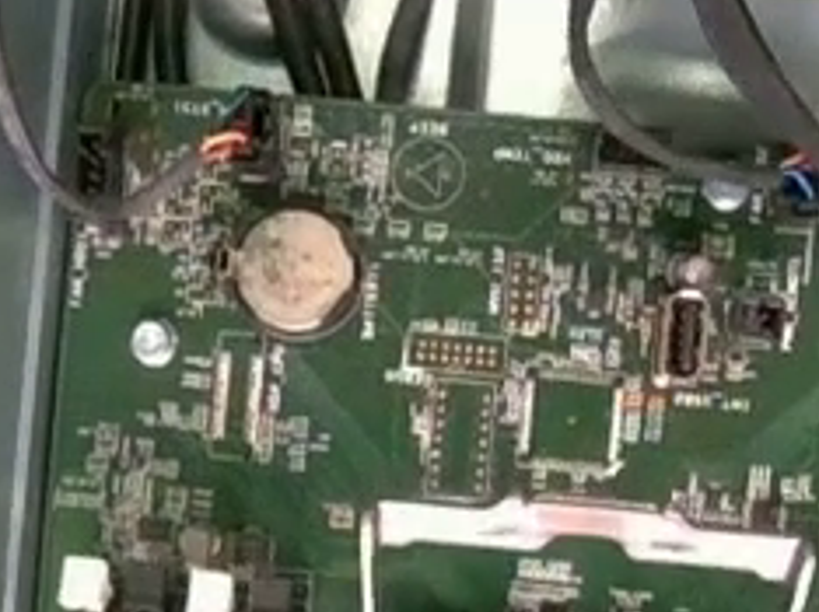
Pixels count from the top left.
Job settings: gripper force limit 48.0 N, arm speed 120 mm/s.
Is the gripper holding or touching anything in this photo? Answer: No gripper is visible
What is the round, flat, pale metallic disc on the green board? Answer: A coin cell battery
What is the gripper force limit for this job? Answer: 48.0 N
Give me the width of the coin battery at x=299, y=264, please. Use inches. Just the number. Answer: 0.9
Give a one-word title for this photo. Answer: Electronics
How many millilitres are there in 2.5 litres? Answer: There are 2,500 millilitres in 2.5 litres.
